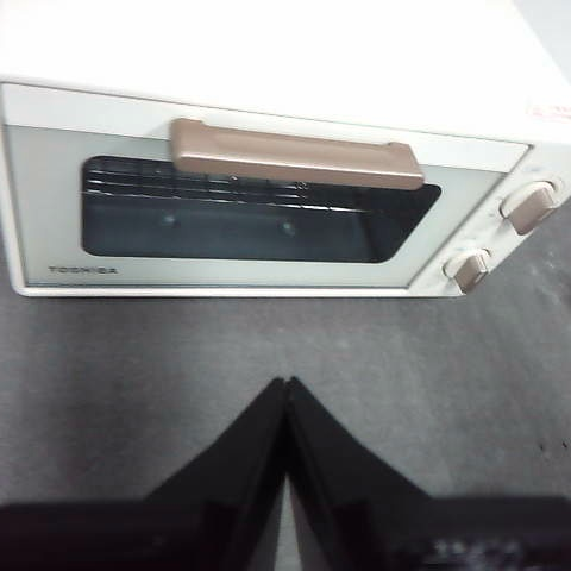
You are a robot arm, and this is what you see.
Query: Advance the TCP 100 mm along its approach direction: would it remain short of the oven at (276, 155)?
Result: Yes
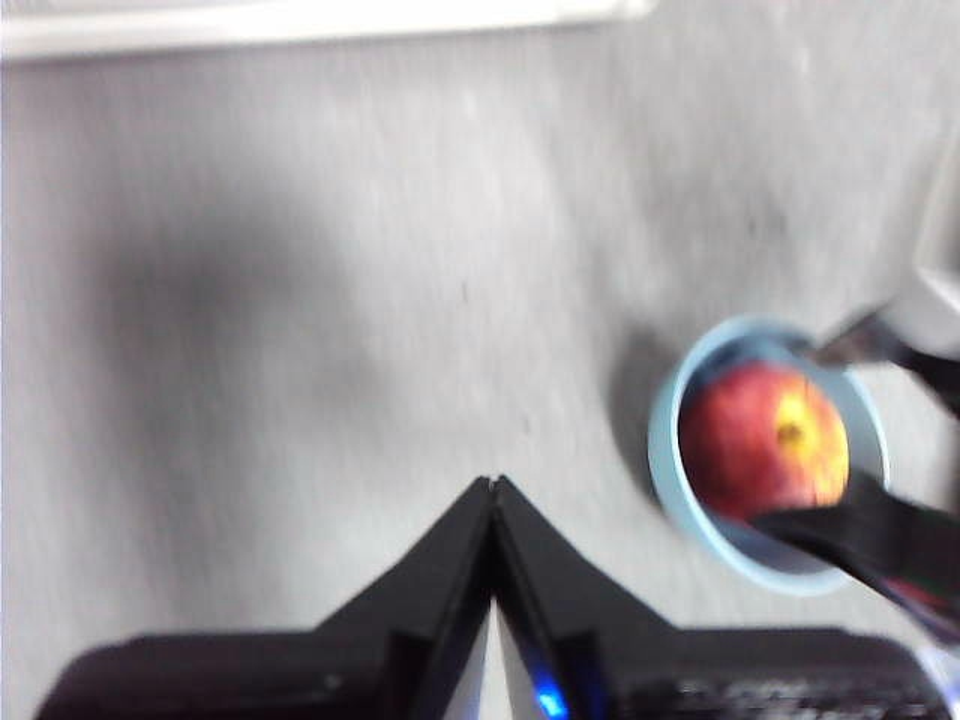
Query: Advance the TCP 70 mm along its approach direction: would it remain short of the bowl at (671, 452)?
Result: Yes
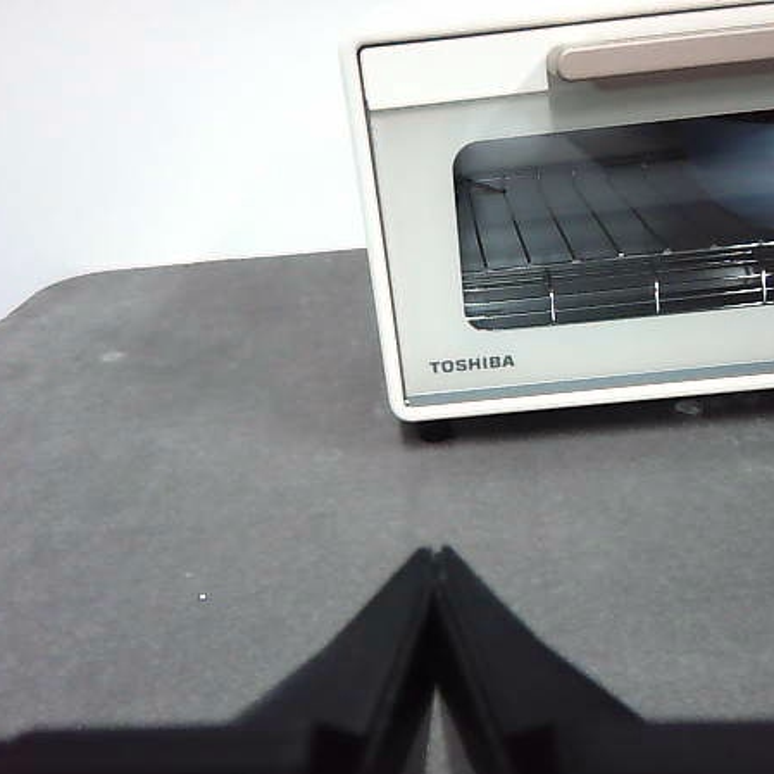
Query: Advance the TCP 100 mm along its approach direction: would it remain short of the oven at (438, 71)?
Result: Yes
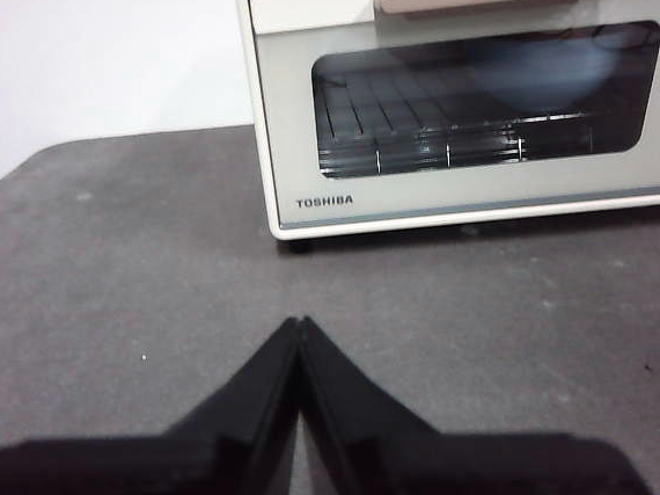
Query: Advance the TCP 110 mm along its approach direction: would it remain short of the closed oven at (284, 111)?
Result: Yes
